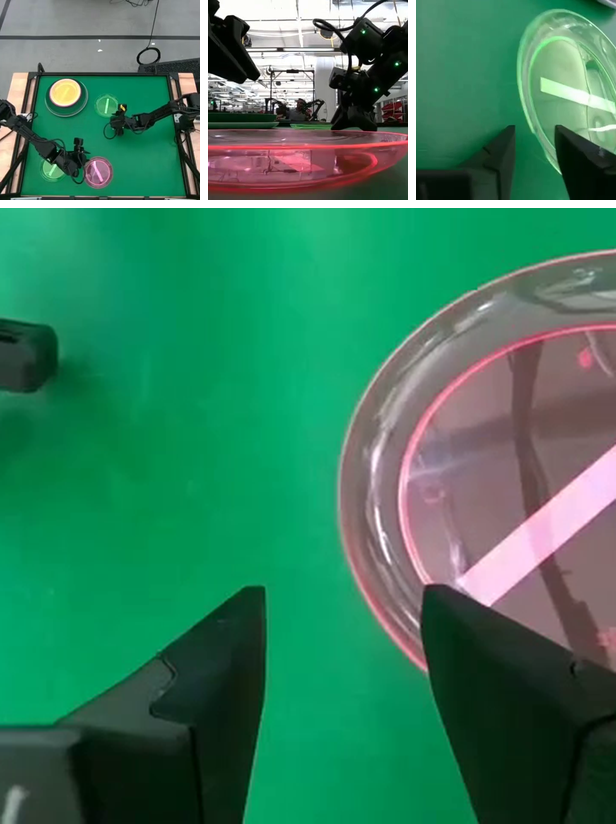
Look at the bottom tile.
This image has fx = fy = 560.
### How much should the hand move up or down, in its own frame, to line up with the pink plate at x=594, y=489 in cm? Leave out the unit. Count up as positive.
+1.0

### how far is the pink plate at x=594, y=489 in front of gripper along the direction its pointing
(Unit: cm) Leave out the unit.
5.5

